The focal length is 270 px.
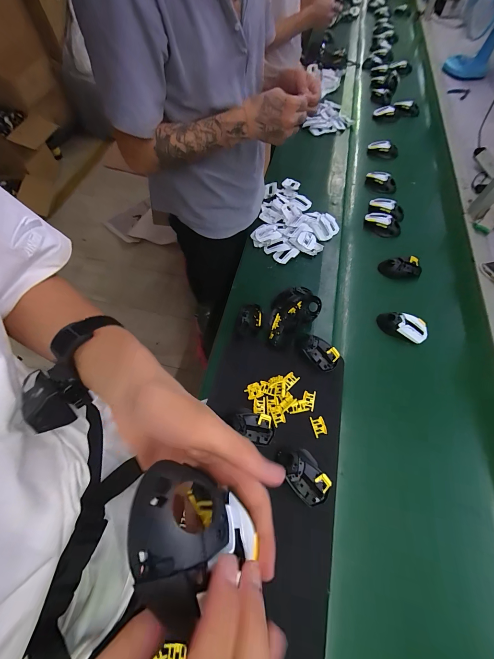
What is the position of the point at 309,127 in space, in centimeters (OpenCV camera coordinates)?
(29.9, -96.2, 128.3)

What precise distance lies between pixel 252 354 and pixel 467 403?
20.13 inches

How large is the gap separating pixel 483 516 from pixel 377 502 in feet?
0.659

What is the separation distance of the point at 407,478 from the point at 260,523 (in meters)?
0.626

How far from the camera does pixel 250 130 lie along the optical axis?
53.3 cm

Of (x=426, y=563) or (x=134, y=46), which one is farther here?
(x=426, y=563)

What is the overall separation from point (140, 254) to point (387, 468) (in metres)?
1.870

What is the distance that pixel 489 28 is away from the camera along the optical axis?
141.7cm

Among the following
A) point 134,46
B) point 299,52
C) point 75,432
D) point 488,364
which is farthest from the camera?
point 299,52

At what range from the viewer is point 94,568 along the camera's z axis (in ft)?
0.845

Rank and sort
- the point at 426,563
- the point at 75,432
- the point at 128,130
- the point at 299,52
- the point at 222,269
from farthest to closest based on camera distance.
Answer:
the point at 299,52, the point at 222,269, the point at 426,563, the point at 128,130, the point at 75,432

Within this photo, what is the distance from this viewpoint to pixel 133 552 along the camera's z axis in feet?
0.437

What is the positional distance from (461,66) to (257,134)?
6.771 feet

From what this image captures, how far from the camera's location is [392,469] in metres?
0.662

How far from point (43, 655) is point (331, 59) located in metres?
2.338

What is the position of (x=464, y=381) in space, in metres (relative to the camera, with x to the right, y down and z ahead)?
(0.523, 0.124, 0.645)

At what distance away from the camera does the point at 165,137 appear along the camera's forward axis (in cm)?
53.0

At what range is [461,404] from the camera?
627 mm

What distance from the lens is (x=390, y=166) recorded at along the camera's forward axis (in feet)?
3.862

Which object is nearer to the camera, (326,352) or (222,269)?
(326,352)

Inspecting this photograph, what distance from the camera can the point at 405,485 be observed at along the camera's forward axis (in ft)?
2.104

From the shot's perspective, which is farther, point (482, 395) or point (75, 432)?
point (482, 395)

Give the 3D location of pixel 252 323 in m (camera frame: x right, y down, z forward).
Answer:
(0.015, -0.017, 0.723)
